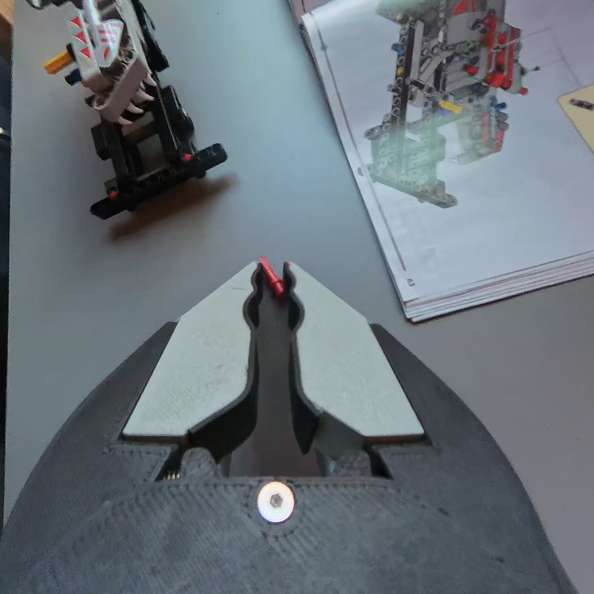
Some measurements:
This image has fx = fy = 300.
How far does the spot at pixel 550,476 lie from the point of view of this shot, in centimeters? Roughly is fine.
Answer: Approx. 12 cm
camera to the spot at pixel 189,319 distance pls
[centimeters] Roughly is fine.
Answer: Approx. 9 cm
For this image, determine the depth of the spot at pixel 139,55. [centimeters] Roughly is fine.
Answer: Approx. 13 cm
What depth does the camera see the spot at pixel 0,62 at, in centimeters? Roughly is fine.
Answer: Approx. 27 cm
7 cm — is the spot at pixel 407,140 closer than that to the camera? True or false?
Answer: False
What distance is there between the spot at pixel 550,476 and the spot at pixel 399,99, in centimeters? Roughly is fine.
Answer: Approx. 18 cm
